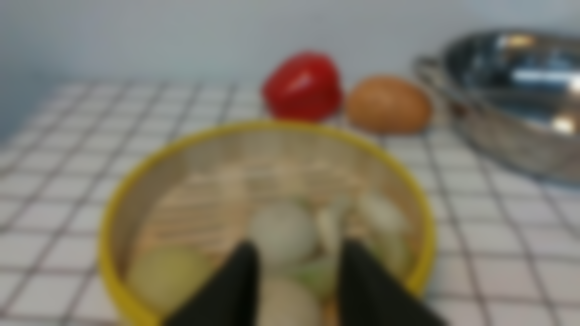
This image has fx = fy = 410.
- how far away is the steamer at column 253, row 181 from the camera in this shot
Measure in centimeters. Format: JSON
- {"estimate_cm": 35.4}
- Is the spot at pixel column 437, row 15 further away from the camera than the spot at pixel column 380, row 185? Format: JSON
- {"estimate": true}
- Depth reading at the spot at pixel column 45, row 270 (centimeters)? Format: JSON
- {"estimate_cm": 29.9}
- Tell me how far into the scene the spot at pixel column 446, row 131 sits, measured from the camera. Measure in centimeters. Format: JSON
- {"estimate_cm": 46.6}
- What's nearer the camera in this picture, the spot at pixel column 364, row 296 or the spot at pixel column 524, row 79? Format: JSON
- {"estimate": "spot at pixel column 364, row 296"}
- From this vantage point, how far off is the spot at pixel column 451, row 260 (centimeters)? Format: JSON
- {"estimate_cm": 31.3}
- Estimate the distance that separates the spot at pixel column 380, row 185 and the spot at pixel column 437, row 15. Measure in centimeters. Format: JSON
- {"estimate_cm": 29.7}
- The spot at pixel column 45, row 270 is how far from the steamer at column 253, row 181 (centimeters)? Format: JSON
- {"estimate_cm": 16.8}
